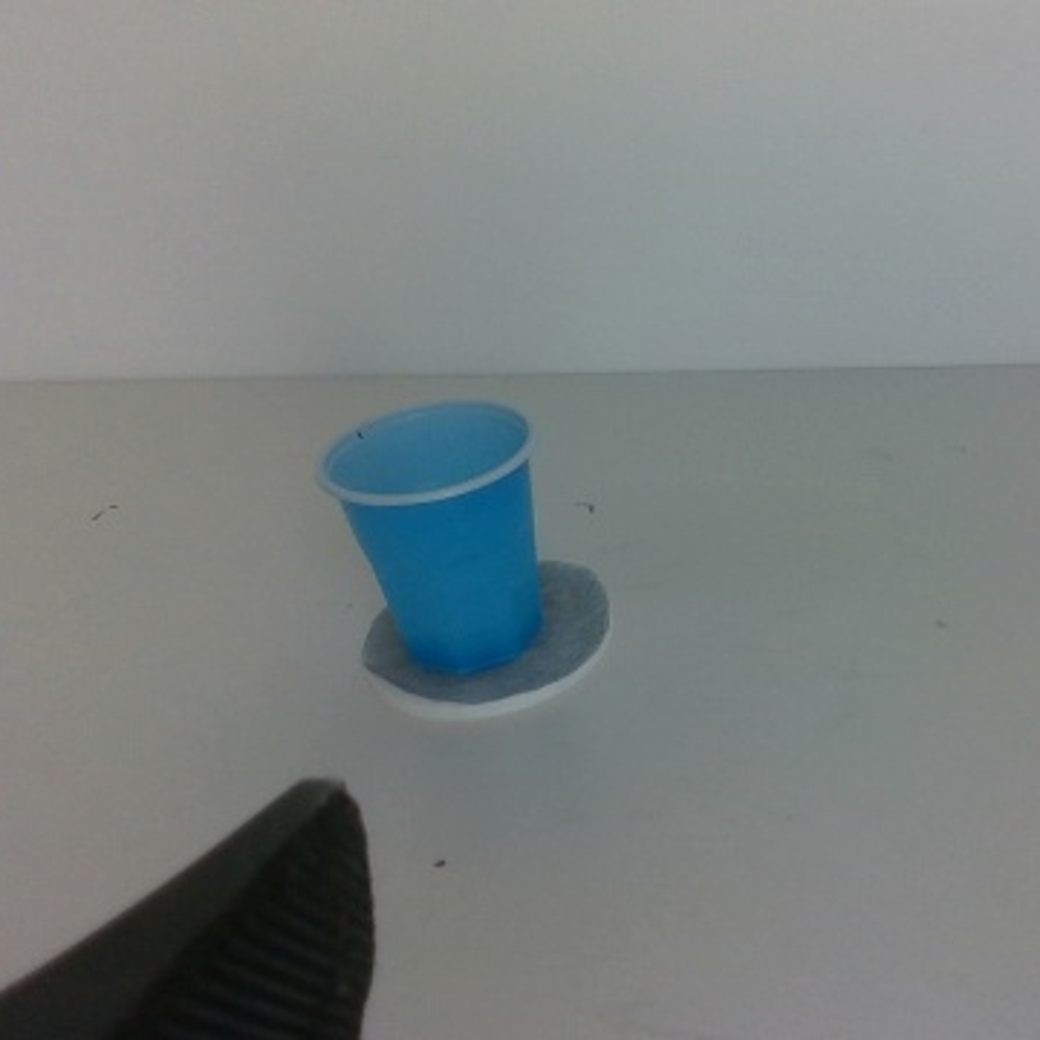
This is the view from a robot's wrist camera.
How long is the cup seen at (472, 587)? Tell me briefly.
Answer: Maybe 9.2 cm.
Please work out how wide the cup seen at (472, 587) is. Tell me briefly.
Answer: Probably around 5.5 cm.
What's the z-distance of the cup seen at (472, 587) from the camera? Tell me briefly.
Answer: About 42.3 cm.
